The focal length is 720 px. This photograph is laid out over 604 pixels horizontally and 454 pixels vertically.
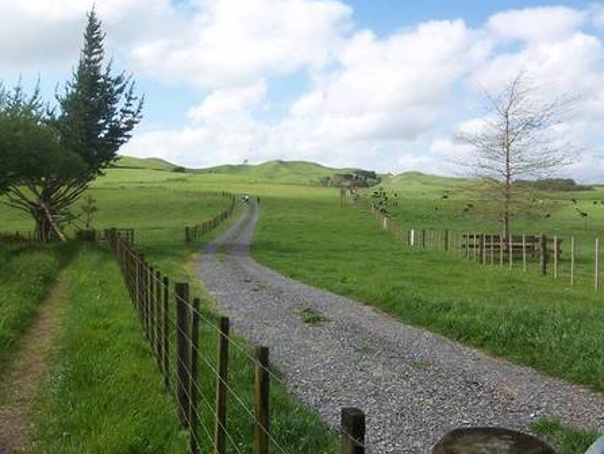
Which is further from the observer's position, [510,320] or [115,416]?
[510,320]

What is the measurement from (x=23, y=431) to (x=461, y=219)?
6765cm

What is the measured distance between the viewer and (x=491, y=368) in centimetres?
1061

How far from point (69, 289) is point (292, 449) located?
43.1 ft

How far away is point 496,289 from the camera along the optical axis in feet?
63.1

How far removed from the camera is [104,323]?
38.9ft

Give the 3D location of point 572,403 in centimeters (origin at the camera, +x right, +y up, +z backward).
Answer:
(319, -209, -866)

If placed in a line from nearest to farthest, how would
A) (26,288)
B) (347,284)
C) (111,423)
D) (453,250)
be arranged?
(111,423), (26,288), (347,284), (453,250)

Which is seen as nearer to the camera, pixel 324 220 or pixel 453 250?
pixel 453 250

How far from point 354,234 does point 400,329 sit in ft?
121

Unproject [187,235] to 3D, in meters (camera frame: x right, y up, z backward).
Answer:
(-7.03, -0.54, -43.87)

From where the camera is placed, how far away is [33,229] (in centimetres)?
5959

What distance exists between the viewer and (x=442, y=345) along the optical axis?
12.3 meters

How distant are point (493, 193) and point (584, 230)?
1190 inches

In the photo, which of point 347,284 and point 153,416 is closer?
point 153,416

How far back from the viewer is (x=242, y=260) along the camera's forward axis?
103 ft

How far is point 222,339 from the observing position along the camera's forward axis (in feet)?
17.2

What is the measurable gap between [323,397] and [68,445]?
3.47m

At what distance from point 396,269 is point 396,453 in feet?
61.3

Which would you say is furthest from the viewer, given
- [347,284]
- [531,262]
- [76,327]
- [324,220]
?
[324,220]

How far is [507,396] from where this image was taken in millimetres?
8982

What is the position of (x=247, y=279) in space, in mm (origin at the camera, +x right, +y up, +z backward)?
(-1749, -1681, -23246)

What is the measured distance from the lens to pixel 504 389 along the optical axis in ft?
30.5
